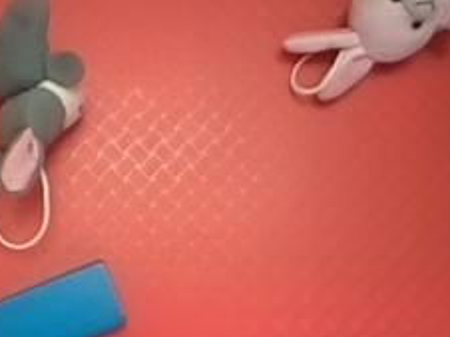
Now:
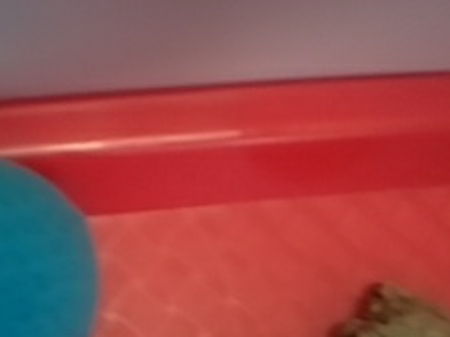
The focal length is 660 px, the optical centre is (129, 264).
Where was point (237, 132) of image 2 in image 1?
out of view
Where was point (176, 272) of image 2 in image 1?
out of view
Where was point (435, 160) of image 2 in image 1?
out of view
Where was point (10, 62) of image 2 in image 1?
out of view
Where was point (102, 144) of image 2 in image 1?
out of view
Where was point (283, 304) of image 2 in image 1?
out of view
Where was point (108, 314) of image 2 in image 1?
out of view
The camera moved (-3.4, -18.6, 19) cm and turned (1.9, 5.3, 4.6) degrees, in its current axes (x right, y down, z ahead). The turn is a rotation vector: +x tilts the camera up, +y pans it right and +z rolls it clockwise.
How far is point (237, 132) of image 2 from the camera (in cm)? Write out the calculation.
In image 1: out of view, so can't triangulate
Estimated depth ≈ 12.1 cm
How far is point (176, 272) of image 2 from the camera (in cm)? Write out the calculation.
In image 1: out of view, so can't triangulate
Estimated depth ≈ 12.9 cm
